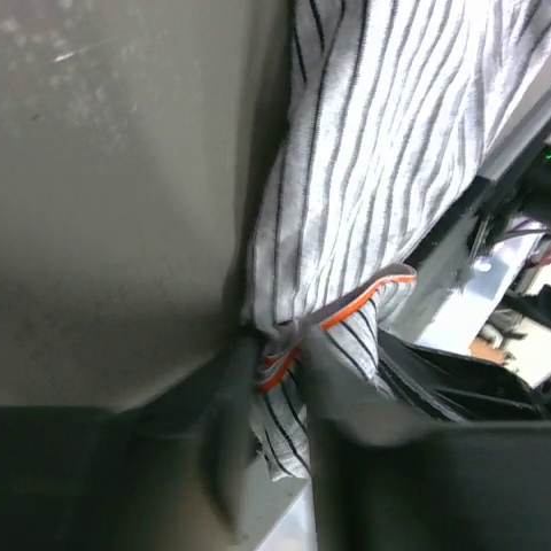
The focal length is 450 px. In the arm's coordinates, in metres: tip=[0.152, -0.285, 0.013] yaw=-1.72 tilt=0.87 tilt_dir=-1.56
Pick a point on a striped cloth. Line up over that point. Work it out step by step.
Striped cloth: pixel (406, 86)
Spot straight below the gripper: (262, 326)
Error right in the picture ≈ 0.032 m
Error up in the picture ≈ 0.075 m
Picture right, in the arm's axes = (cos(yaw), sin(yaw)) = (cos(-1.72), sin(-1.72)) = (-0.149, -0.989)
Picture up, in the arm's axes = (-sin(yaw), cos(yaw)) = (0.989, -0.149)
Move = error right · picture right + error up · picture up = 0.032 · (-0.149, -0.989) + 0.075 · (0.989, -0.149) = (0.069, -0.043) m
New position = tip + move = (0.152, -0.285) + (0.069, -0.043) = (0.221, -0.328) m
Length of the move = √(0.069² + (-0.043)²) = 0.081 m
Lined up to begin with (within 0.02 m)? 0.081 ≥ 0.02, so no
